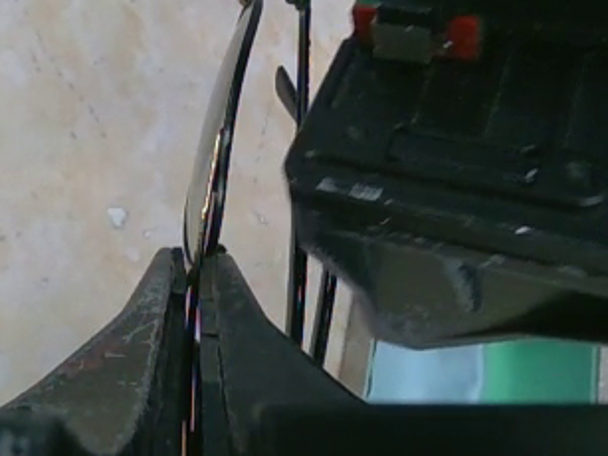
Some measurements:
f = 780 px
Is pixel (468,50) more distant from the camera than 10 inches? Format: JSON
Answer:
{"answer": false}
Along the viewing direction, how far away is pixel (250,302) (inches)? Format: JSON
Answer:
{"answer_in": 4.5}
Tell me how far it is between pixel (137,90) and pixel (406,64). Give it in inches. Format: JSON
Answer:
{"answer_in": 8.3}
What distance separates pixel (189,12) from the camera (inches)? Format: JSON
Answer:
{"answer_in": 13.0}
